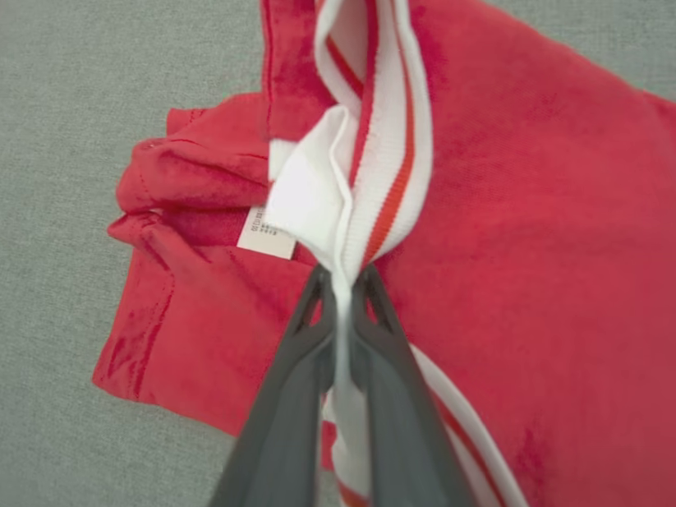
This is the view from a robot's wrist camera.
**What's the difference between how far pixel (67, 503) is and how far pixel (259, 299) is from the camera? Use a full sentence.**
The distance from the camera to pixel (67, 503) minus the distance to pixel (259, 299) comes out to 2.8 centimeters.

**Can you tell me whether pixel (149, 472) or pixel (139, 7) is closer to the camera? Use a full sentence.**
Between pixel (149, 472) and pixel (139, 7), the one that comes first in depth is pixel (149, 472).

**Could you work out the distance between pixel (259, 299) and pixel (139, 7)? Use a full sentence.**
A straight line from pixel (259, 299) to pixel (139, 7) would be 24.5 centimeters long.

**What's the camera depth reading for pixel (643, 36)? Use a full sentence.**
The camera sees pixel (643, 36) at a depth of 18.7 centimeters.

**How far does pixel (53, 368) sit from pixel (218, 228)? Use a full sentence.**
As the crow flies, pixel (218, 228) to pixel (53, 368) is 13.0 centimeters.

